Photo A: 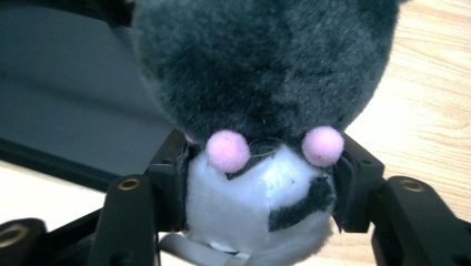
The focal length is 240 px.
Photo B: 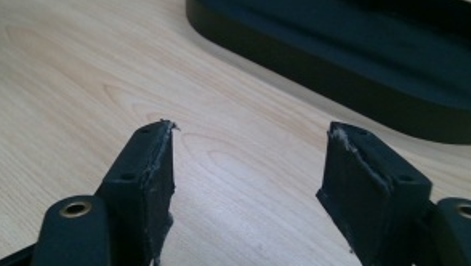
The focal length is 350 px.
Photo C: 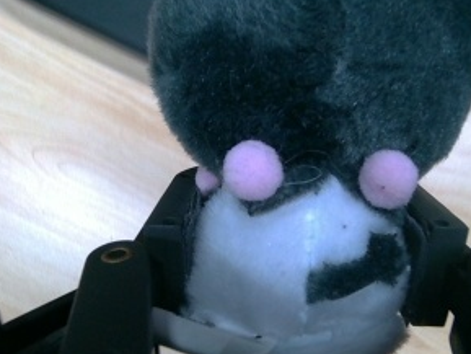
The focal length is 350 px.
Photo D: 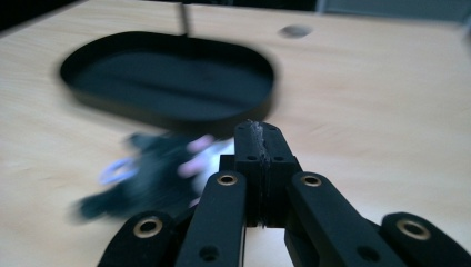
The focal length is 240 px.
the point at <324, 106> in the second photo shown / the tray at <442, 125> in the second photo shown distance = 7.2 centimetres
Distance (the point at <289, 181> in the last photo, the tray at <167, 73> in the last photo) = 28.7 centimetres
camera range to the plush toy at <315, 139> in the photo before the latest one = 7.1 centimetres
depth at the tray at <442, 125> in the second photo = 21.9 centimetres
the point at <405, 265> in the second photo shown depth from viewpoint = 7.9 centimetres
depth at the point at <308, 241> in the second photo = 17.5 centimetres
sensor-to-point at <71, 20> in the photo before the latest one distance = 26.6 centimetres
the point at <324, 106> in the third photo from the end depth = 24.6 centimetres
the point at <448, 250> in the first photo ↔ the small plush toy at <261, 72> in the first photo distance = 5.4 centimetres
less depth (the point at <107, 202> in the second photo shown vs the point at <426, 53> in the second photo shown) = the point at <107, 202> in the second photo shown
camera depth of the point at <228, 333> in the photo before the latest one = 7.3 centimetres
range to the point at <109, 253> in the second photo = 5.9 centimetres
